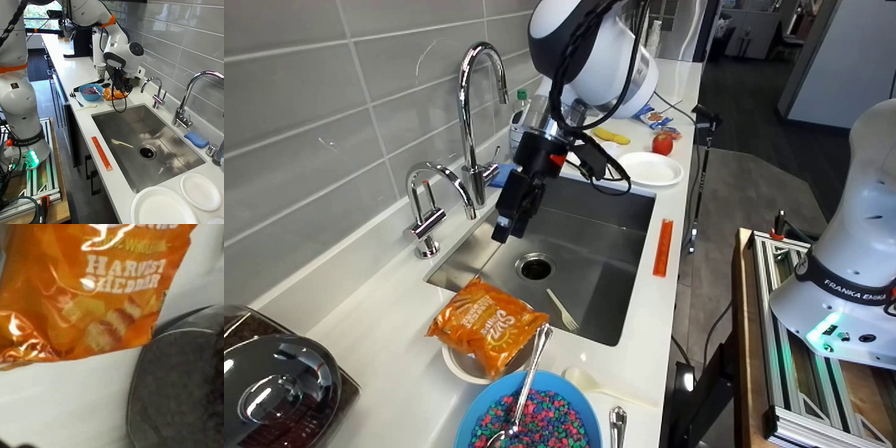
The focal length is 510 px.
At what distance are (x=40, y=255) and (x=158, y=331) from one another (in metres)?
0.273

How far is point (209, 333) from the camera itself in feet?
1.438

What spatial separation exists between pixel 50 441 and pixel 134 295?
9.22 inches

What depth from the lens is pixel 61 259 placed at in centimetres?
24.0

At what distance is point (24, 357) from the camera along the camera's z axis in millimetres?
254

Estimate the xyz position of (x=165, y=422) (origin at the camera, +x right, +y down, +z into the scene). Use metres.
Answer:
(0.047, 0.080, 0.478)

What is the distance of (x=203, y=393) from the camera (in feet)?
1.438

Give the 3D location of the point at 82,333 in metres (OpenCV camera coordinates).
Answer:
(-0.016, -0.001, 0.266)

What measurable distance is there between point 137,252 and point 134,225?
0.045 ft

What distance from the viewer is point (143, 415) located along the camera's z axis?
50.3cm

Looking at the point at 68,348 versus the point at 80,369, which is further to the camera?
the point at 80,369

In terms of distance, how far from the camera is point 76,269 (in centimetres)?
24.6

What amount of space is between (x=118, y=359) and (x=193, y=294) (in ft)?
0.324

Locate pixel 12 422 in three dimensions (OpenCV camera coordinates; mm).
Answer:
(-83, 73, 417)

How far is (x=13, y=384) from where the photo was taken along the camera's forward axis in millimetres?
392

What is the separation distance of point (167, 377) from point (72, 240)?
24.8 centimetres

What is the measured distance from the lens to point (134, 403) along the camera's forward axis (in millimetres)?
511

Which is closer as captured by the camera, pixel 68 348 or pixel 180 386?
pixel 68 348

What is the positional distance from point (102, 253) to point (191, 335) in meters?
0.214

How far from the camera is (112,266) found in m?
0.257
